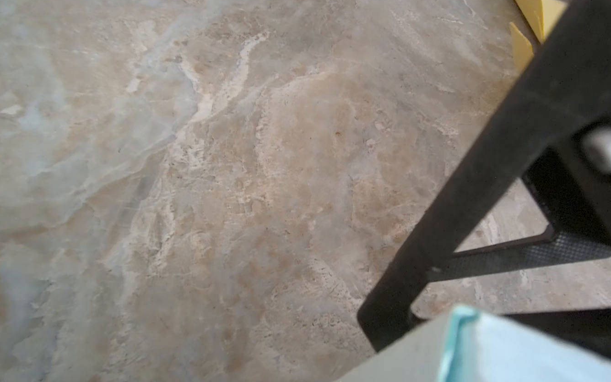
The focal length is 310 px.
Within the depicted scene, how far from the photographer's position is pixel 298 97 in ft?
0.688

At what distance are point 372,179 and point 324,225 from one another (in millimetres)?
43

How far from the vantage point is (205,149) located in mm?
179

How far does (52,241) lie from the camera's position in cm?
14.4

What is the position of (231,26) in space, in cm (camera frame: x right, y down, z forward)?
(-4.9, -10.4, 23.8)

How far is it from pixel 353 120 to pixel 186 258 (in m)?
0.127

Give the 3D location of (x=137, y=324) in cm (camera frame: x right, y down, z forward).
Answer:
(-6.7, 5.1, 12.8)

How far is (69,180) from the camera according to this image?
160 millimetres

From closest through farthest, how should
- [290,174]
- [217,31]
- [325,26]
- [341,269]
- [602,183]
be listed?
[602,183], [341,269], [290,174], [217,31], [325,26]

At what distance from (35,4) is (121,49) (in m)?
0.056

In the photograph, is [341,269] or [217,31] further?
[217,31]

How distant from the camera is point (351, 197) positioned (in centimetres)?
17.4

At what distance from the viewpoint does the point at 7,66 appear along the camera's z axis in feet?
0.628

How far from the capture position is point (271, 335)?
0.429ft

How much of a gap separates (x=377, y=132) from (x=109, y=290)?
0.537 ft

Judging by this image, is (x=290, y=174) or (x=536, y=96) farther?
(x=290, y=174)

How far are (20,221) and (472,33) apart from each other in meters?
0.341

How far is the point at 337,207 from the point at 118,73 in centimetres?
14.4

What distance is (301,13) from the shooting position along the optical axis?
0.259 metres

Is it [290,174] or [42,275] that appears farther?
[290,174]

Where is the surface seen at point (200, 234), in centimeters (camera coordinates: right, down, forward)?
(-4.9, 2.0, 15.2)

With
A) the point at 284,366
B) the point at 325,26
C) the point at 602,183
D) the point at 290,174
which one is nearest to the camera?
the point at 602,183

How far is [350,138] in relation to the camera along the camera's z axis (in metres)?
0.198
